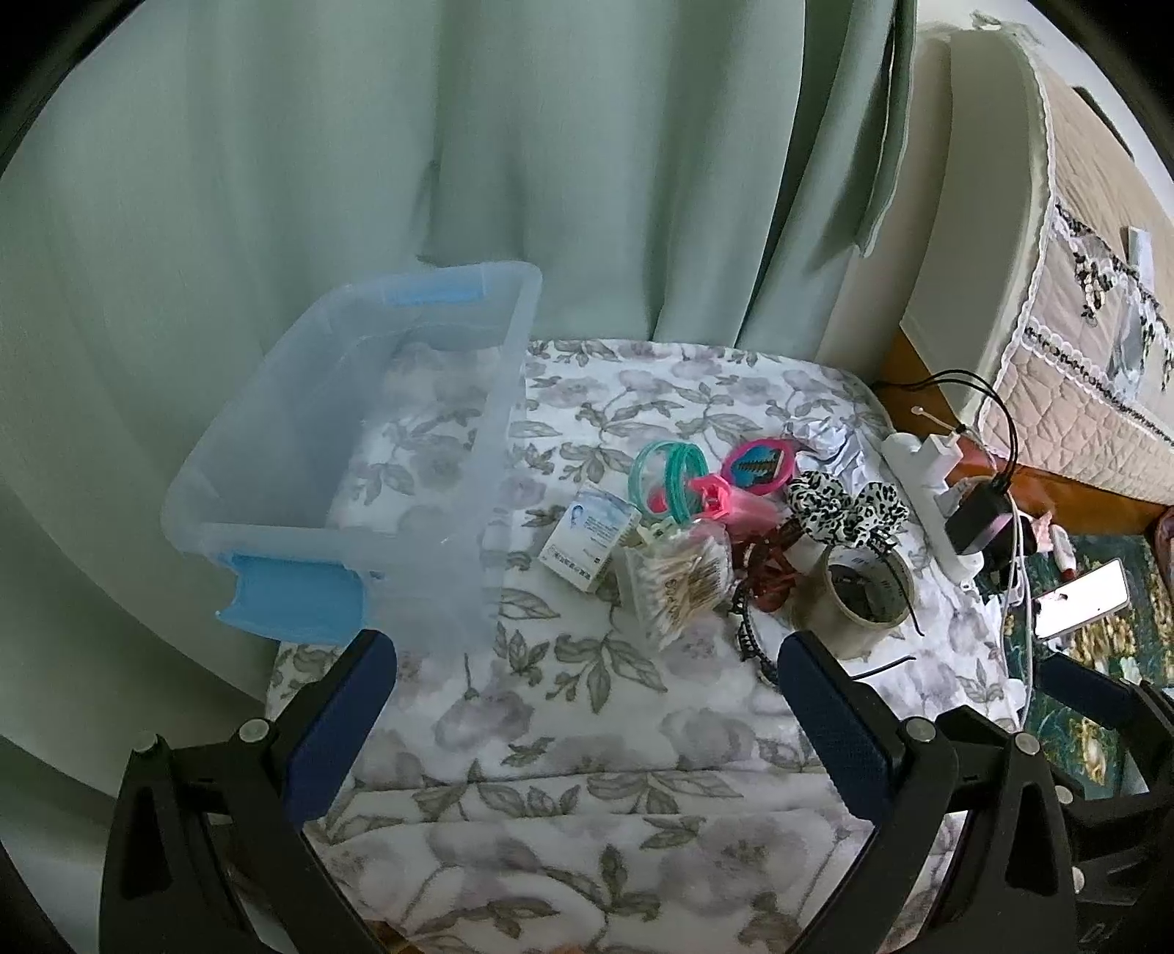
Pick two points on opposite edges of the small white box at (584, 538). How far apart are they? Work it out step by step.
True span ≈ 6.8 cm
Endpoints: (560, 576), (613, 495)
Span in pixels = √((613 - 560)² + (576 - 495)²) = 97 px
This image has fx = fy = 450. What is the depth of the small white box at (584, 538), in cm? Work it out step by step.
Distance from the camera = focal length · true span / span in pixels = 450 · 6.8 / 97 = 31.5 cm
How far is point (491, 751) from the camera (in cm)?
24.9
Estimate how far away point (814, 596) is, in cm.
28.7
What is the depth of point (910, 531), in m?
0.36
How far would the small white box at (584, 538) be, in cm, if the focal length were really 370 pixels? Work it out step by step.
Distance from the camera = focal length · true span / span in pixels = 370 · 6.8 / 97 = 25.9 cm
